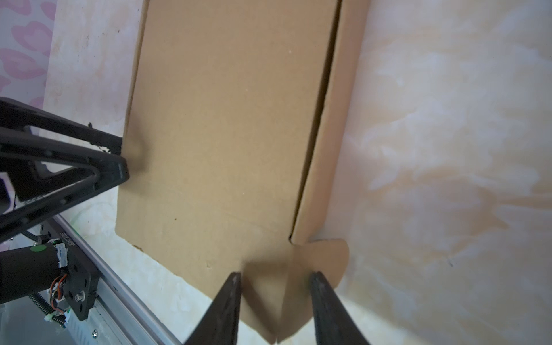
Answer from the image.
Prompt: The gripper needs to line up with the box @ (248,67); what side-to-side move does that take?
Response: left 1.2cm

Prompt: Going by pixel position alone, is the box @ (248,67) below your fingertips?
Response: no

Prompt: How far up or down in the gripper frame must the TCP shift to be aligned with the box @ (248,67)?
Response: up 8.8cm

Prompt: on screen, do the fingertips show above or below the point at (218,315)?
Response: above

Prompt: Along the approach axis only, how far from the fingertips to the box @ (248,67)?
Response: 5.0cm

